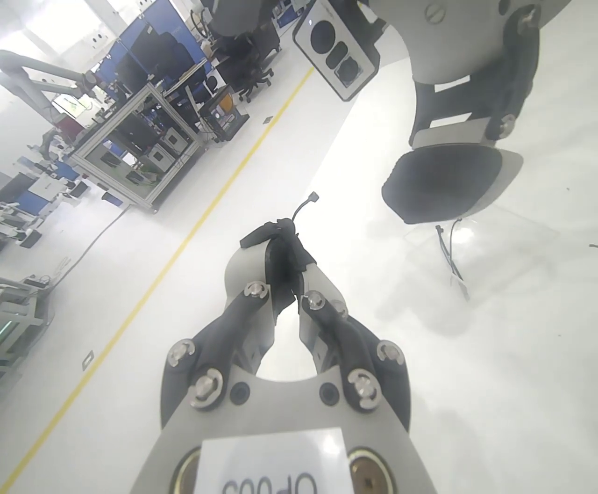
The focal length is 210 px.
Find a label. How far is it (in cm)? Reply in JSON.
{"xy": [306, 462], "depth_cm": 4.8}
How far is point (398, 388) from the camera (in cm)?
6.5
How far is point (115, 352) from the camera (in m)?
1.684
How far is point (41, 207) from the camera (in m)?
5.234
